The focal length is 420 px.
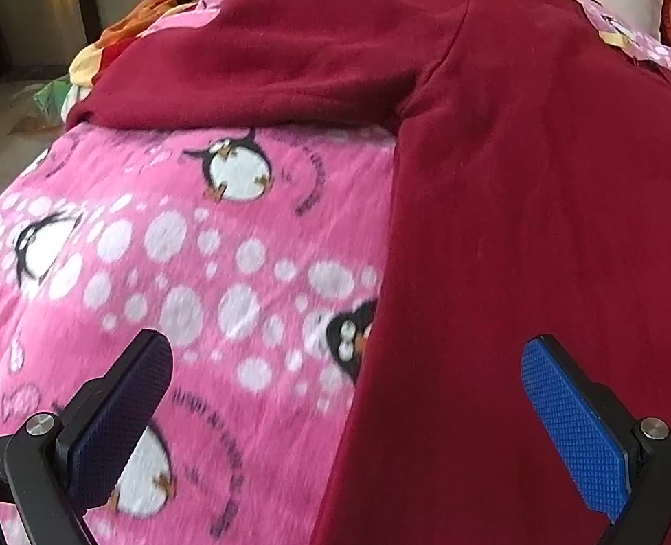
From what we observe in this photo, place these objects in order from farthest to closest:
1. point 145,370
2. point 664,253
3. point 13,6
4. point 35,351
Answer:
point 13,6 > point 664,253 > point 35,351 > point 145,370

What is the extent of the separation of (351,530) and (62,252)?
176 millimetres

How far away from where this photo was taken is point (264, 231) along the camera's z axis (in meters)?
0.18

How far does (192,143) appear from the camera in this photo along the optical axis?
0.21m

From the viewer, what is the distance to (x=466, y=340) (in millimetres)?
162

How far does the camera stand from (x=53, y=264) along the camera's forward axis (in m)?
0.17

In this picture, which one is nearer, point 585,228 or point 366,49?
point 585,228

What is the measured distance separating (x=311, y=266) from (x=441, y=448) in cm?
9.0

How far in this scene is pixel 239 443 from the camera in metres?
0.14

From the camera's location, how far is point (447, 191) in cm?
19.2

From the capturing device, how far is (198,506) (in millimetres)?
127

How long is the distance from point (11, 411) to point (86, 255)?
0.08 meters

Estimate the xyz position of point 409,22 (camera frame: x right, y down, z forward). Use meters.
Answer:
(0.044, -0.149, 0.220)

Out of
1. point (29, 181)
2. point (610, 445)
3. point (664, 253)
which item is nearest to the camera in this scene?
point (610, 445)

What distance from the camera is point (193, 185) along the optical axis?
0.19 metres

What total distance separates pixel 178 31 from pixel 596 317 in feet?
1.06

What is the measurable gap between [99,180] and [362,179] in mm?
157

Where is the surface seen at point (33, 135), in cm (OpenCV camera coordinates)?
(-110.7, -45.9, 119.3)

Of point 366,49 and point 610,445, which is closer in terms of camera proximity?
point 610,445

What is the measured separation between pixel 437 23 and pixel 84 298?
24.4 cm

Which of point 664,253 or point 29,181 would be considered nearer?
point 664,253

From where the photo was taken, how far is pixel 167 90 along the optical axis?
24.9 cm

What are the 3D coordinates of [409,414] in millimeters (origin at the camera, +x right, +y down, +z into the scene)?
(26, 52, 147)
